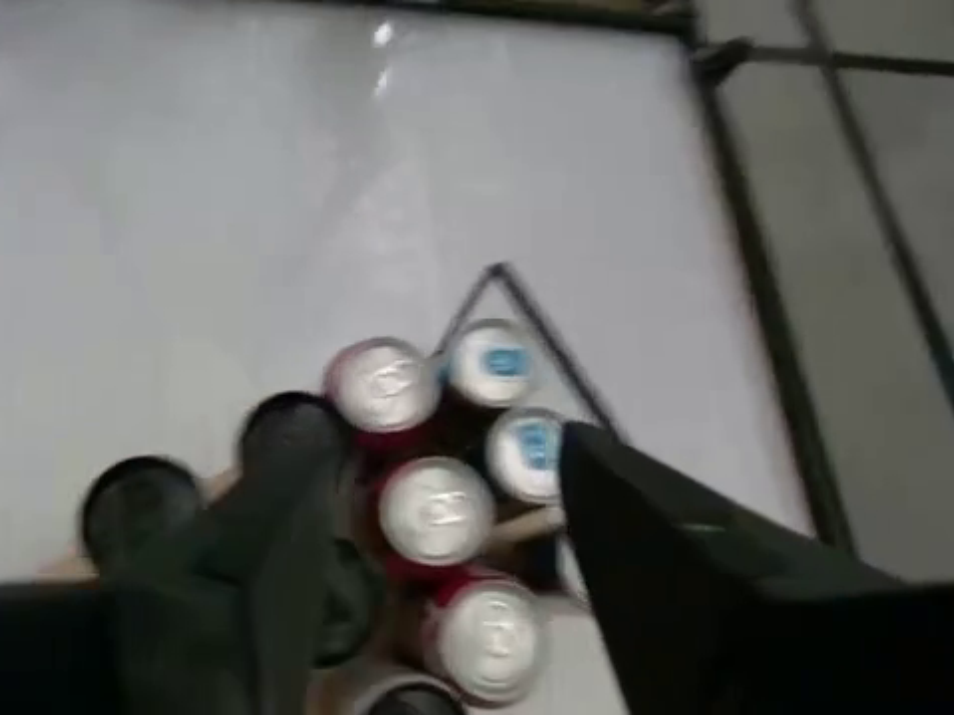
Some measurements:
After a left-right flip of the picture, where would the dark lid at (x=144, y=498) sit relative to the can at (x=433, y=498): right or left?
right
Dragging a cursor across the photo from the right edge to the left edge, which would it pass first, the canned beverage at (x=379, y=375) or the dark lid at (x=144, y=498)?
the canned beverage
